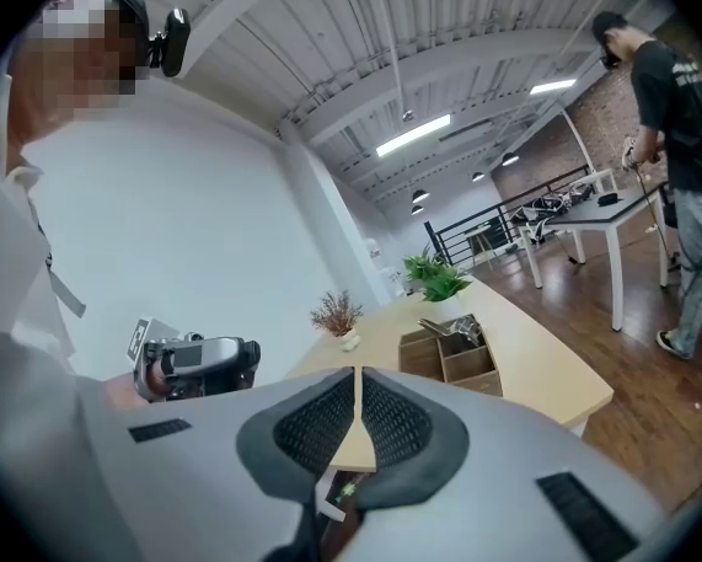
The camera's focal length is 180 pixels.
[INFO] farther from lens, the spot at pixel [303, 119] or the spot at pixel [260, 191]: The spot at pixel [303, 119].
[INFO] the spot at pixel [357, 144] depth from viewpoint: 2.73 m.
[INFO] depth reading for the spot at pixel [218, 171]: 0.94 m.
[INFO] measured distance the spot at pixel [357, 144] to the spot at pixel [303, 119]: 1.26 m.
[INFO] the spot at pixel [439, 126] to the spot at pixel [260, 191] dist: 2.50 m.
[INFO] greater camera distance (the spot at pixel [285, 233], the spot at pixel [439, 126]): The spot at pixel [439, 126].
